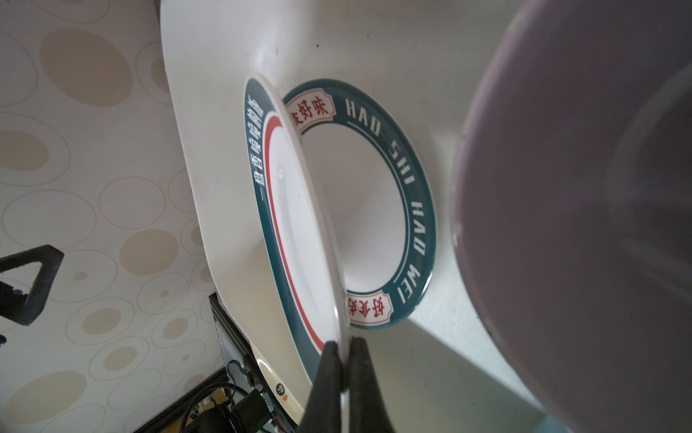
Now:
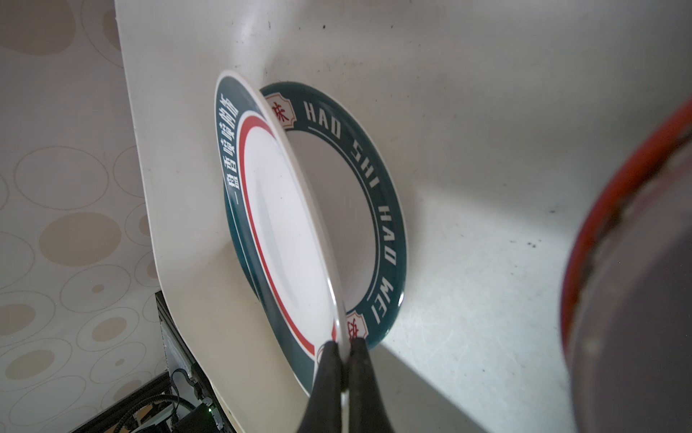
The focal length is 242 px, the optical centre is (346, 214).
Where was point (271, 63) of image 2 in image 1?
[281, 81]
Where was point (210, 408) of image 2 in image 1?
[261, 393]
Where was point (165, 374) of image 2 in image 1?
[222, 369]
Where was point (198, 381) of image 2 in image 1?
[249, 370]
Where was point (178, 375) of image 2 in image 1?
[233, 366]
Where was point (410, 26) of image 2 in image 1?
[380, 35]
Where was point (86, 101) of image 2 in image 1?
[144, 137]
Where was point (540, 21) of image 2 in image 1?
[472, 16]
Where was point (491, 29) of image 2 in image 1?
[439, 27]
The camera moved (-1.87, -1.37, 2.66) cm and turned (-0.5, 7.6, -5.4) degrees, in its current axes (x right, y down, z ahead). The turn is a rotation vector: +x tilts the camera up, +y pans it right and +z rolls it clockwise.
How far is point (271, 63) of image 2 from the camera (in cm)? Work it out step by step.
Match in image 1: (281, 81)
Lens distortion: small, but non-square pixels can throw off triangulation
Estimated depth ≈ 17.5 cm
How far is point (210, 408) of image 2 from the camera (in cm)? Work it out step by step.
Match in image 1: (261, 393)
Lens distortion: small, but non-square pixels can throw off triangulation
Estimated depth ≈ 43.6 cm
